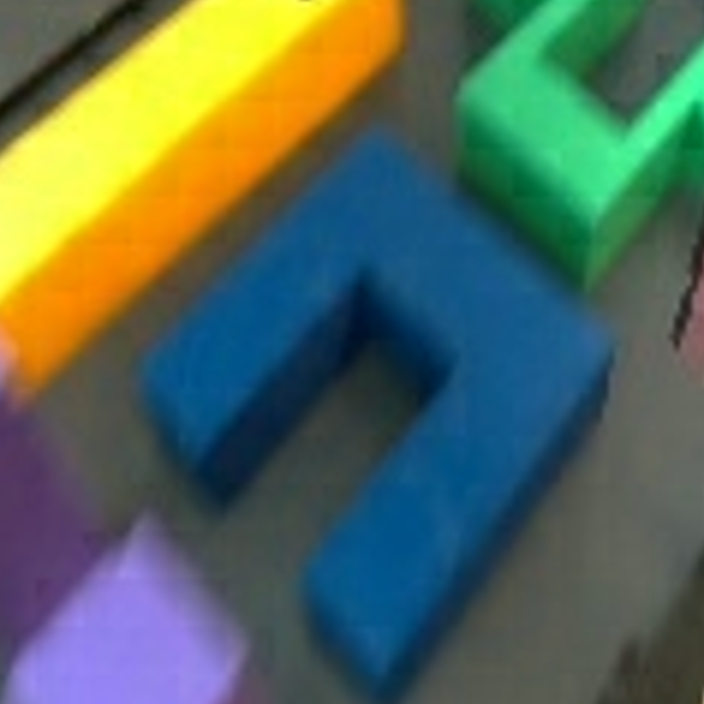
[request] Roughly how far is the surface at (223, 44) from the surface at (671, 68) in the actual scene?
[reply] I get 170 mm.
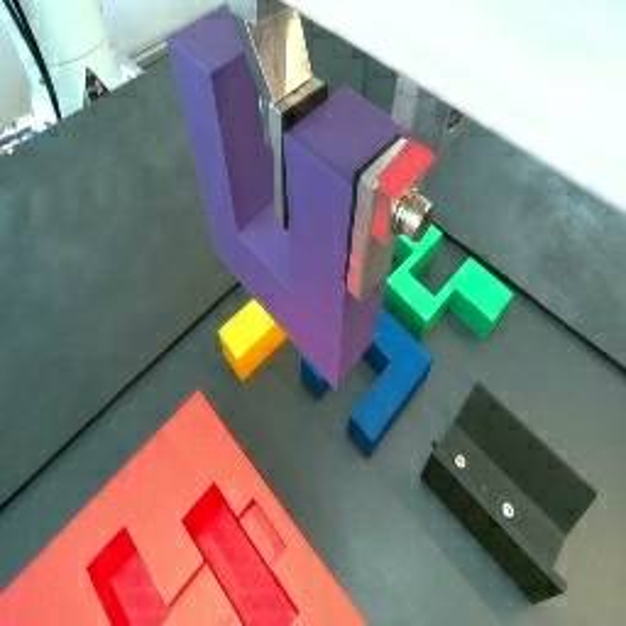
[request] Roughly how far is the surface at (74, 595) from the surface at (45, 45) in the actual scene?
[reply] I get 452 mm.
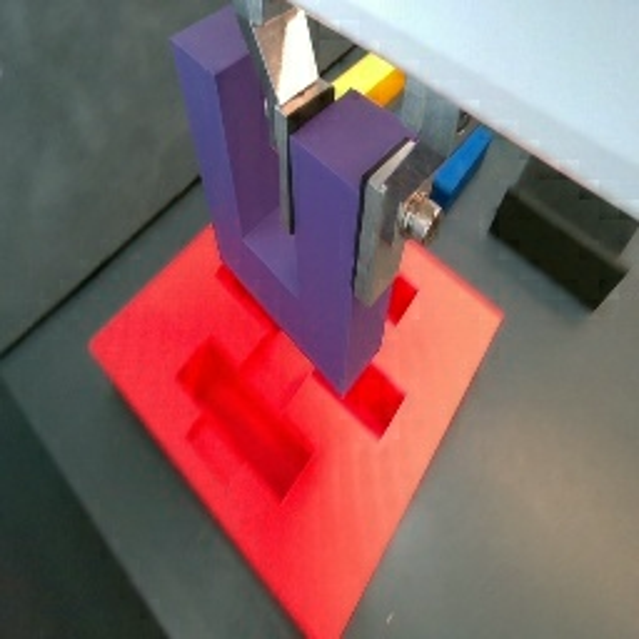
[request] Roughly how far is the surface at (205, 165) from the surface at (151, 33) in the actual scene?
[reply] I get 287 mm.
